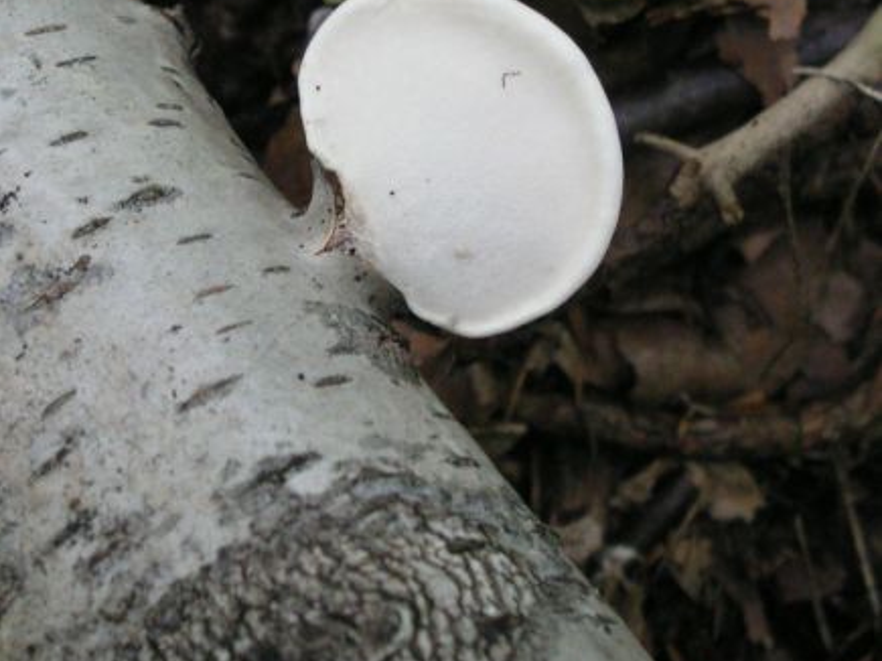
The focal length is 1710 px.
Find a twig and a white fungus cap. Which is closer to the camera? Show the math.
Twig: at (814, 584), depth ≈ 46.5 cm
White fungus cap: at (465, 149), depth ≈ 34.7 cm
Compare the depths: 34.7 < 46.5
Answer: white fungus cap
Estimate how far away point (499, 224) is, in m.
0.352
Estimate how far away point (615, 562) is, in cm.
46.5
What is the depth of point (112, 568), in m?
0.316
